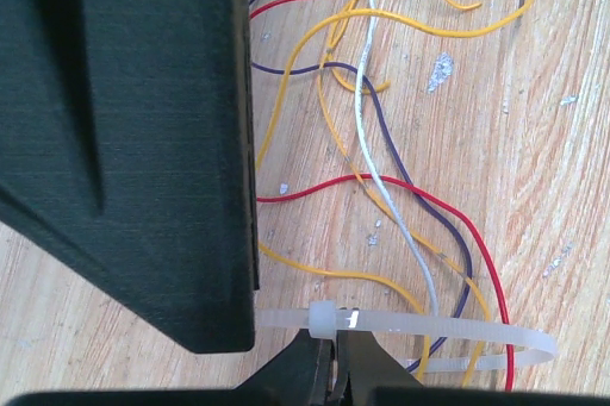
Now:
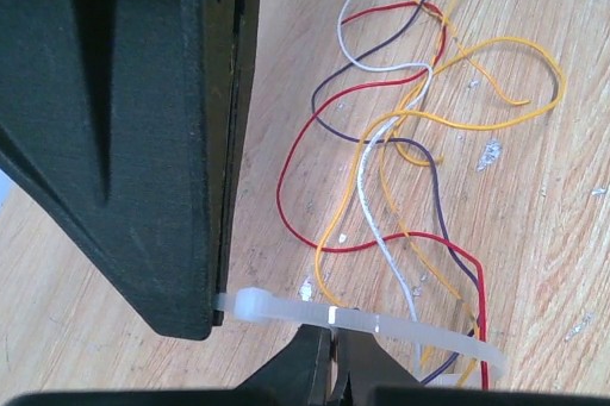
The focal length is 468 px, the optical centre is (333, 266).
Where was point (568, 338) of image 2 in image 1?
[547, 274]
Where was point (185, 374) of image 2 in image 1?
[127, 362]
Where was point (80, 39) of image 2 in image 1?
moved
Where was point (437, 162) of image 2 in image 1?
[382, 89]
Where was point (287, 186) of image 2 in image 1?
hidden
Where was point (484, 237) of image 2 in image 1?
[442, 169]
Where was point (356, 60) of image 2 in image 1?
out of view
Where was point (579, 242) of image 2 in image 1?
[551, 162]
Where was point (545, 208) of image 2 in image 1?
[508, 127]
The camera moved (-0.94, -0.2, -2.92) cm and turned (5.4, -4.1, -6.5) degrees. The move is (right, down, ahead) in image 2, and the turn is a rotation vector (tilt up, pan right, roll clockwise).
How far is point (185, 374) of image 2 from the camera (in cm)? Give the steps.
Same point in image 1: (127, 362)
Lens distortion: small
With the camera's turn undone = (127, 362) rotated by (-5.4, 4.1, 6.5) degrees = (150, 383)
Disparity in x = 150 − 185 = -35 px
Pixels from centre = 150 − 333 = -183 px
Depth = (focal length × move right − pixels from centre × move ahead) ÷ disparity = (468 × (-0.94) − (-183) × (-2.92)) ÷ (-35) = (-439.92 − 534.36) ÷ (-35) = -974.28 ÷ (-35) = 27.8 cm
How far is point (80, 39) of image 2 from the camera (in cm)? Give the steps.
Same point in image 1: it moved, so can't triangulate
Depth ≈ 8.3 cm
